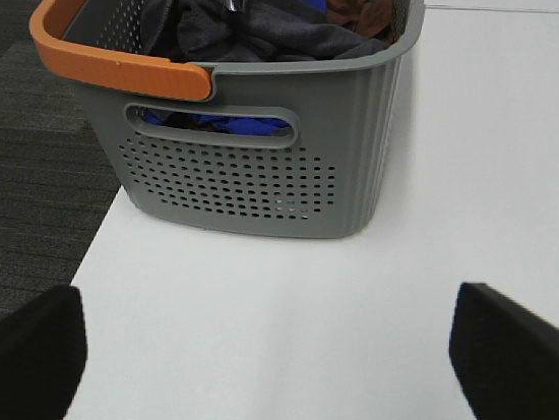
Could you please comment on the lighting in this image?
Bright and fairly even.
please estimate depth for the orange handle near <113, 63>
It's 30.2 centimeters away.
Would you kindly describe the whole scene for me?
A grey plastic basket with an orange handle sits on a white surface, holding dark, blue and brown fabric. Two dark gripper fingers reach in from the lower left and right edges. A dark, textured surface is visible on the left.
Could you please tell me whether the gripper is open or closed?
The gripper appears to be open, with its two dark fingers set wide apart.
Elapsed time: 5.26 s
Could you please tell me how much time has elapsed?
5.26 s
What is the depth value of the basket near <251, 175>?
That's 37.8 centimeters.
